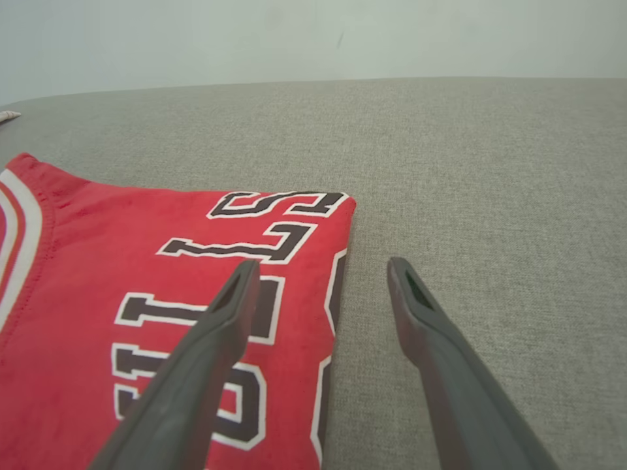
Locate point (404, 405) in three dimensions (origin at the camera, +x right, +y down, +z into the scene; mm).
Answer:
(36, 68, 119)

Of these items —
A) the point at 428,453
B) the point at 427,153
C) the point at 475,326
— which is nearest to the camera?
the point at 428,453

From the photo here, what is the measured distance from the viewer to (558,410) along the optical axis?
0.354 ft

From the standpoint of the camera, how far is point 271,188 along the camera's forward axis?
0.701 ft

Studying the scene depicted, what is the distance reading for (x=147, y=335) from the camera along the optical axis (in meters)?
0.121

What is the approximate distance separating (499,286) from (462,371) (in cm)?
9.8

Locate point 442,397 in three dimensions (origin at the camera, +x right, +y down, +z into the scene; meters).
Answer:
(0.027, 0.034, 0.062)

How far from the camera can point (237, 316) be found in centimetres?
8.6

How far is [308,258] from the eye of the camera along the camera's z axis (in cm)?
13.6

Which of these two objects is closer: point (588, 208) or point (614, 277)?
point (614, 277)

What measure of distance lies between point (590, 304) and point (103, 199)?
251 mm

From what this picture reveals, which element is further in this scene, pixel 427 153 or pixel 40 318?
pixel 427 153

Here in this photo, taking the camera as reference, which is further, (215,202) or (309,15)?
(309,15)

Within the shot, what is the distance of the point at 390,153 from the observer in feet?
0.738

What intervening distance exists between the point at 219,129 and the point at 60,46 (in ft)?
1.822

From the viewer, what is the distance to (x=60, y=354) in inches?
4.97

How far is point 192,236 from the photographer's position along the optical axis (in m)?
0.155

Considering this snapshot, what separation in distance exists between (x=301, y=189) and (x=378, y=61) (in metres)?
0.387

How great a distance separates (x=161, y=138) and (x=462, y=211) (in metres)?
0.250

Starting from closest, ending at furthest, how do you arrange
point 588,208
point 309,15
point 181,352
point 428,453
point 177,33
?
point 181,352 < point 428,453 < point 588,208 < point 309,15 < point 177,33

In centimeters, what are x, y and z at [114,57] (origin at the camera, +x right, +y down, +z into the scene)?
(-35.1, -31.4, 59.7)

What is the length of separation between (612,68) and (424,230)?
0.496 meters

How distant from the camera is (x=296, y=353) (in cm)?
11.2
